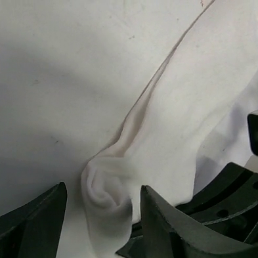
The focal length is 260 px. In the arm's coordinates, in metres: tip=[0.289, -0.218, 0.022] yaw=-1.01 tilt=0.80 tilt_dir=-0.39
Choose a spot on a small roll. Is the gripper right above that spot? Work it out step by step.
Small roll: at (106, 190)
Where the gripper would land: (97, 187)
Offset right in the picture ≈ 0.006 m
Offset up in the picture ≈ -0.004 m
Picture right, in the arm's axes = (cos(yaw), sin(yaw)) = (cos(-1.01), sin(-1.01)) = (0.532, -0.847)
Picture up, in the arm's axes = (-sin(yaw), cos(yaw)) = (0.847, 0.532)
Move = offset right × picture right + offset up × picture up = 0.006 × (0.532, -0.847) + (-0.004) × (0.847, 0.532) = (0.000, -0.007) m
Target = tip + move = (0.289, -0.218) + (0.000, -0.007) = (0.289, -0.225) m
Length of the move = √(0.000² + (-0.007)²) = 0.007 m
Lined up (within 0.02 m)? 0.007 < 0.02, so yes
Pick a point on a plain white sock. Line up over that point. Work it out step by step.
Plain white sock: at (197, 111)
Where the gripper would land: (97, 187)
Offset right in the picture ≈ 0.101 m
Offset up in the picture ≈ 0.027 m
Picture right, in the arm's axes = (cos(yaw), sin(yaw)) = (cos(-1.01), sin(-1.01)) = (0.532, -0.847)
Picture up, in the arm's axes = (-sin(yaw), cos(yaw)) = (0.847, 0.532)
Move = offset right × picture right + offset up × picture up = 0.101 × (0.532, -0.847) + 0.027 × (0.847, 0.532) = (0.077, -0.071) m
Target = tip + move = (0.289, -0.218) + (0.077, -0.071) = (0.366, -0.289) m
Length of the move = √(0.077² + (-0.071)²) = 0.105 m
Already lined up (within 0.02 m)? 0.105 ≥ 0.02, so no
